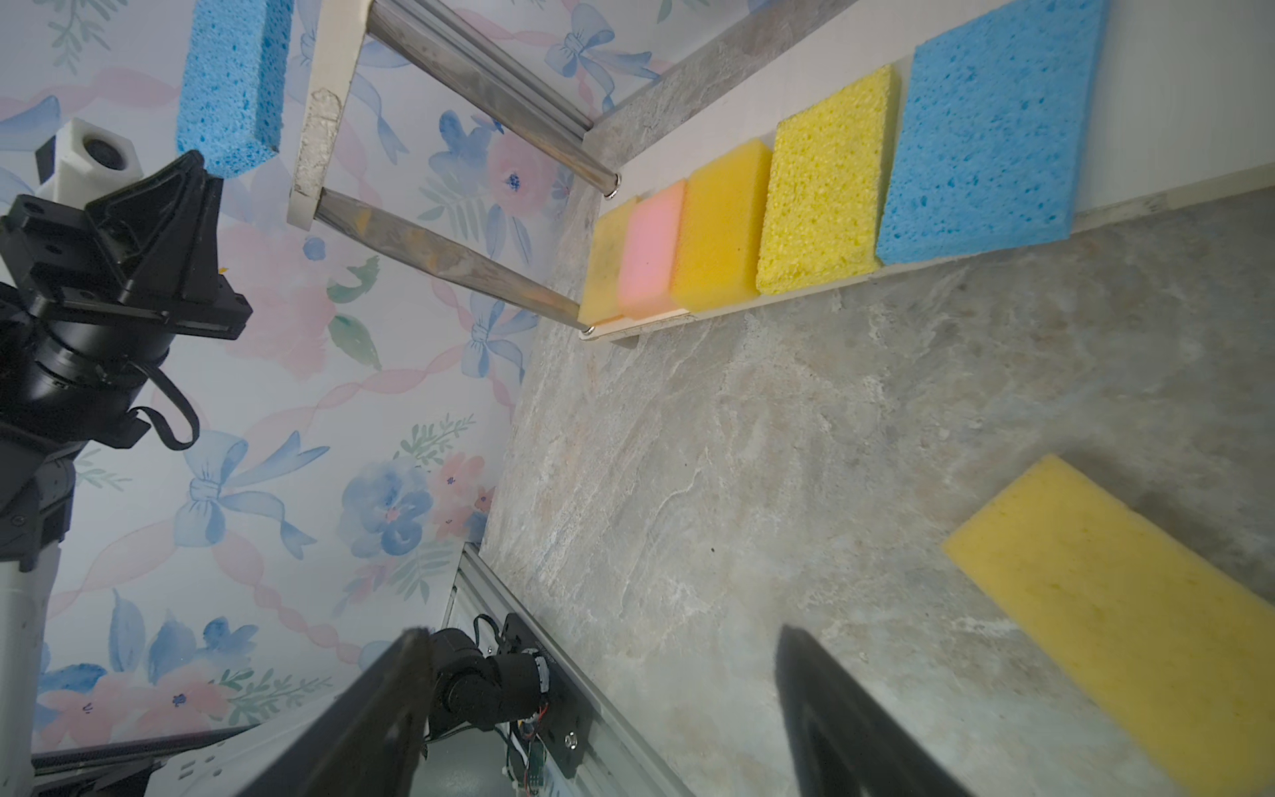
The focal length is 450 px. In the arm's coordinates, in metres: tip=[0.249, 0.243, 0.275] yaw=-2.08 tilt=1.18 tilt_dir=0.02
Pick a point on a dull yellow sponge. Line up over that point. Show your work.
Dull yellow sponge: at (599, 305)
Where the gripper would land: (970, 638)
Offset right in the picture ≈ -0.203 m
Offset up in the picture ≈ 0.284 m
Picture right, in the arm's axes = (cos(yaw), sin(yaw)) = (cos(-2.08), sin(-2.08)) = (-0.487, -0.873)
Picture up, in the arm's axes = (-sin(yaw), cos(yaw)) = (0.873, -0.487)
Move = offset right × picture right + offset up × picture up = -0.203 × (-0.487, -0.873) + 0.284 × (0.873, -0.487) = (0.347, 0.039) m
Target = tip + move = (0.249, 0.243) + (0.347, 0.039) = (0.596, 0.282) m
Distance to move = √(0.347² + 0.039²) = 0.349 m
Already lined up (within 0.02 m)? 0.349 ≥ 0.02, so no
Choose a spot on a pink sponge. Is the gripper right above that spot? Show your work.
Pink sponge: at (657, 214)
Where the gripper would land: (970, 638)
Offset right in the picture ≈ -0.108 m
Offset up in the picture ≈ 0.319 m
Picture right, in the arm's axes = (cos(yaw), sin(yaw)) = (cos(-2.08), sin(-2.08)) = (-0.487, -0.873)
Picture up, in the arm's axes = (-sin(yaw), cos(yaw)) = (0.873, -0.487)
Move = offset right × picture right + offset up × picture up = -0.108 × (-0.487, -0.873) + 0.319 × (0.873, -0.487) = (0.331, -0.061) m
Target = tip + move = (0.249, 0.243) + (0.331, -0.061) = (0.580, 0.182) m
Distance to move = √(0.331² + (-0.061)²) = 0.337 m
Lined up (within 0.02 m)? 0.337 ≥ 0.02, so no
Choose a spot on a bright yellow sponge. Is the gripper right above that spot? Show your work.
Bright yellow sponge: at (724, 211)
Where the gripper would land: (970, 638)
Offset right in the picture ≈ -0.046 m
Offset up in the picture ≈ 0.271 m
Picture right, in the arm's axes = (cos(yaw), sin(yaw)) = (cos(-2.08), sin(-2.08)) = (-0.487, -0.873)
Picture up, in the arm's axes = (-sin(yaw), cos(yaw)) = (0.873, -0.487)
Move = offset right × picture right + offset up × picture up = -0.046 × (-0.487, -0.873) + 0.271 × (0.873, -0.487) = (0.259, -0.092) m
Target = tip + move = (0.249, 0.243) + (0.259, -0.092) = (0.508, 0.151) m
Distance to move = √(0.259² + (-0.092)²) = 0.275 m
Lined up (within 0.02 m)? 0.275 ≥ 0.02, so no
